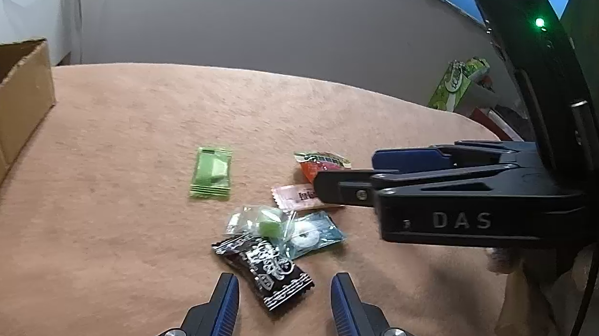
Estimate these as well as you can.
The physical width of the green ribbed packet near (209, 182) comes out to 2.3 centimetres.
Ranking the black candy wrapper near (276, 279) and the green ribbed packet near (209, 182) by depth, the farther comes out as the green ribbed packet.
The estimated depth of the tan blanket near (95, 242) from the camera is 13.4 centimetres.
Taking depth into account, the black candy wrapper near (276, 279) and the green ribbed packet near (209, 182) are 7.7 centimetres apart.
